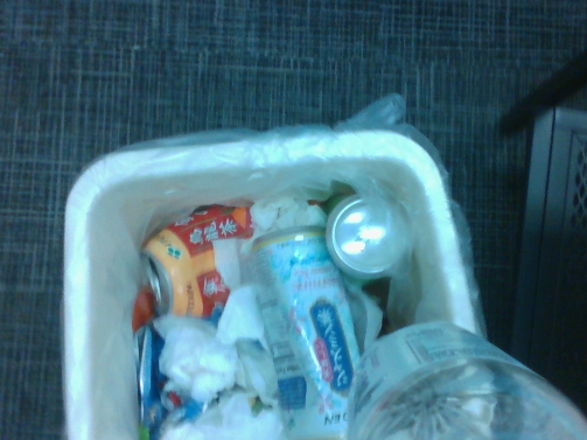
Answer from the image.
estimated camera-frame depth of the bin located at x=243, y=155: 433mm.
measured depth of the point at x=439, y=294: 430mm.
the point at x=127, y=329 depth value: 509mm.
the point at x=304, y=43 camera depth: 840mm.
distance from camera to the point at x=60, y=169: 826mm.
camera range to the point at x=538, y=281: 689mm.
